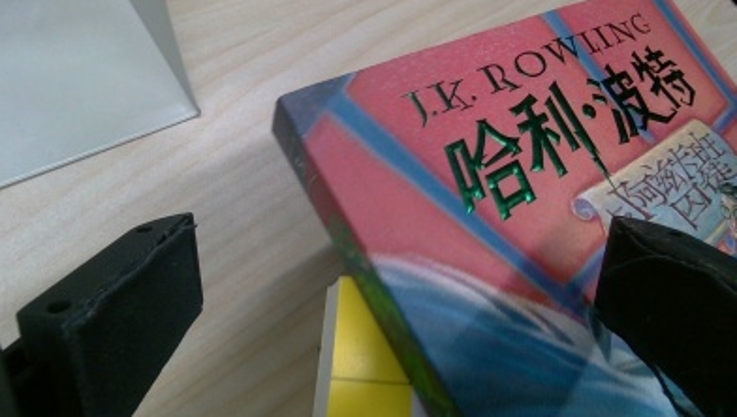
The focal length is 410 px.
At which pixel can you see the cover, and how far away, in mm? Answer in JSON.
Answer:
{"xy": [525, 169], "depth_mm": 108}

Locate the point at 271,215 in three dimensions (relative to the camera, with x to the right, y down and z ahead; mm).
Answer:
(-36, 2, 152)

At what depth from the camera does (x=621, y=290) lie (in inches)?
2.99

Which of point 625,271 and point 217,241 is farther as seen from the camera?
point 217,241

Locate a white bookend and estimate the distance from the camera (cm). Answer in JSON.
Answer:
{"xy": [57, 74], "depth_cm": 14.1}

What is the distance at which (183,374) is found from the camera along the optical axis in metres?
0.13

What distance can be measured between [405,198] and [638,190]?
72 millimetres

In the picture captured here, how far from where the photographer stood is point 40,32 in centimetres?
14.4

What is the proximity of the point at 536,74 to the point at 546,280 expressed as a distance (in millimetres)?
57

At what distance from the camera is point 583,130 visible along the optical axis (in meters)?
0.12

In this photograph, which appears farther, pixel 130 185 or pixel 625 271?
pixel 130 185

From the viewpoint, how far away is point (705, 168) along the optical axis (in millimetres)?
130

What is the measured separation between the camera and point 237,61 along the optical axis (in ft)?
0.56

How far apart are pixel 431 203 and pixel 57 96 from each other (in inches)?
5.35

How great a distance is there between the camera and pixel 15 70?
5.40 inches

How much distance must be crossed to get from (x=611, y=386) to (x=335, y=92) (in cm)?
8.6

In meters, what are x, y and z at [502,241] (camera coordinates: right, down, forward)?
(0.032, 0.008, 0.098)

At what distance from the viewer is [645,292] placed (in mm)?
71

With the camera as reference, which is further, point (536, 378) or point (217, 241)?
point (217, 241)
